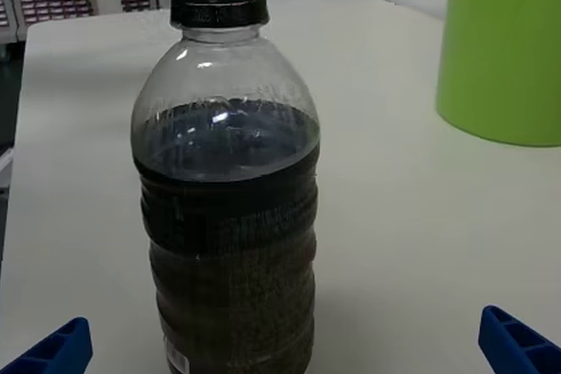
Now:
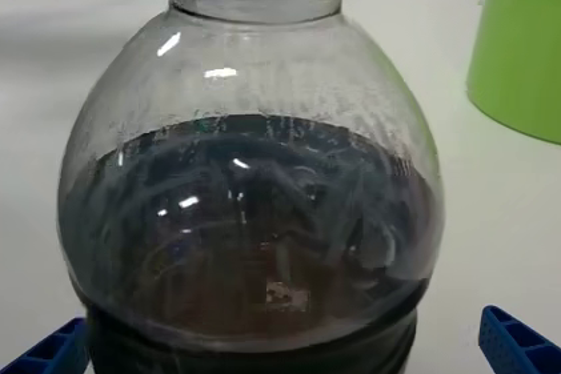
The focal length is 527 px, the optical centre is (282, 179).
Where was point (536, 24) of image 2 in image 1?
[479, 47]
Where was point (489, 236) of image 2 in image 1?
[434, 208]
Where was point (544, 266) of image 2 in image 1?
[473, 228]
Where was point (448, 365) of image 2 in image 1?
[386, 288]
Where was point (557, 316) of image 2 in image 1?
[475, 259]
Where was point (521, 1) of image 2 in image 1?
[468, 29]
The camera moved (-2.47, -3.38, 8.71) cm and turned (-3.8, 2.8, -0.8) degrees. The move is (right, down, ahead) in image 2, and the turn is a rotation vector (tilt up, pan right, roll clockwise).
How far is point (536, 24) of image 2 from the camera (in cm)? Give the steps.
Same point in image 1: (479, 47)
Lens distortion: small
Without the rotation = (479, 47) rotated by (3.8, -2.8, 0.8) degrees = (456, 14)
Parallax in x = 456 − 536 = -80 px
Pixels from centre = 456 − 282 = 174 px
Depth = (focal length × move right − pixels from centre × move ahead) ÷ parallax = (527 × (-2.47) − 174 × 8.71) ÷ (-80) = (-1301.69 − 1515.54) ÷ (-80) = -2817.23 ÷ (-80) = 35.2 cm
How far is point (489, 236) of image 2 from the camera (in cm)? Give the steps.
Same point in image 1: (434, 208)
Lens distortion: small
Without the rotation = (434, 208) rotated by (3.8, -2.8, 0.8) degrees = (406, 175)
Parallax in x = 406 − 489 = -83 px
Pixels from centre = 406 − 282 = 124 px
Depth = (focal length × move right − pixels from centre × move ahead) ÷ parallax = (527 × (-2.47) − 124 × 8.71) ÷ (-83) = (-1301.69 − 1080.04) ÷ (-83) = -2381.73 ÷ (-83) = 28.7 cm
